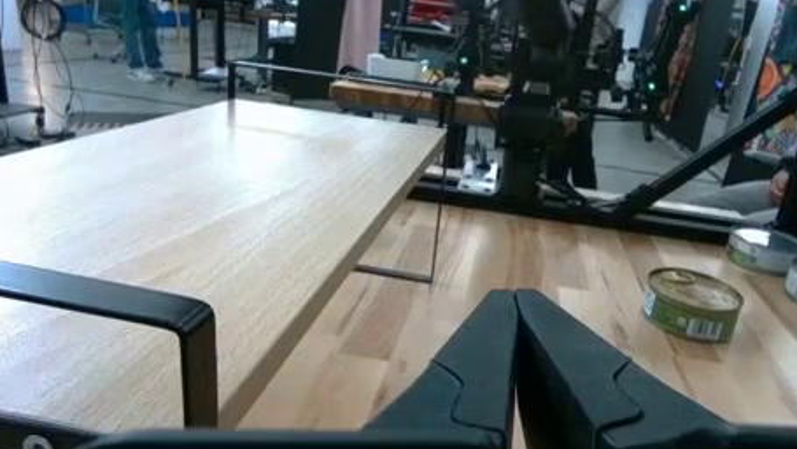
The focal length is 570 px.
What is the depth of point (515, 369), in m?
0.082
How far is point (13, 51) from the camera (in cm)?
387.8
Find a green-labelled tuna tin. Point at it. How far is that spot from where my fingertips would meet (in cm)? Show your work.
Where the fingertips would meet: at (519, 318), depth ~ 11.0 cm
Green-labelled tuna tin: at (694, 304), depth ~ 49.4 cm
Forward = object depth - fingertip depth = 49.4 - 11.0 = 38.4 cm
Right of the fingertips ~ 18.9 cm
Down from the fingertips ~ 5.6 cm
Total distance = sqrt(forward**2 + right**2 + down**2) = sqrt(38.4**2 + 18.9**2 + 5.6**2) = 43.2 cm
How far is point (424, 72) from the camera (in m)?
2.135
